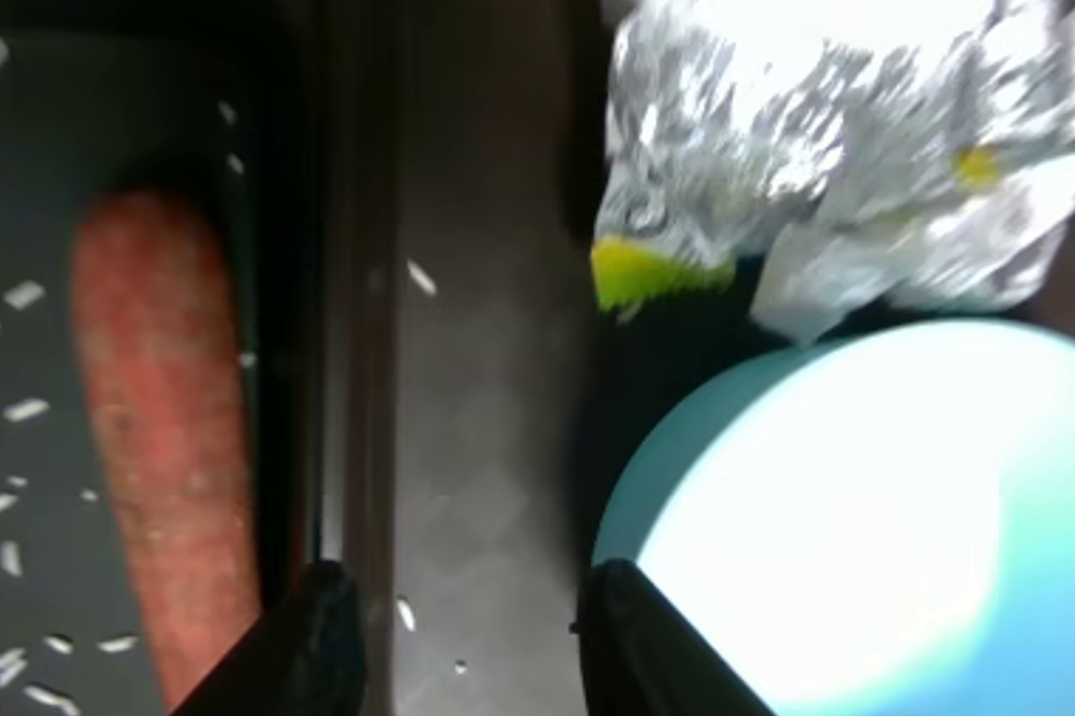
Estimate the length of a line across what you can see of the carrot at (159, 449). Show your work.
Actual size ≈ 2.3 cm
Endpoints: (104, 457), (244, 438)
Size in pixels = sqrt((244 - 104)^2 + (457 - 438)^2) = 141 px
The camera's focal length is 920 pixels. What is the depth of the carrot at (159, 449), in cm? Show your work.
Depth = focal length * actual size / size in pixels = 920 * 2.3 / 141 = 15.0 cm
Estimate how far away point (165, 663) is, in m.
0.16
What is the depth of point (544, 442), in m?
0.19
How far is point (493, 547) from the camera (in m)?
0.19
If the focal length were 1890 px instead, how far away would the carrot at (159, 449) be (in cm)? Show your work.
Depth = focal length * actual size / size in pixels = 1890 * 2.3 / 141 = 30.8 cm
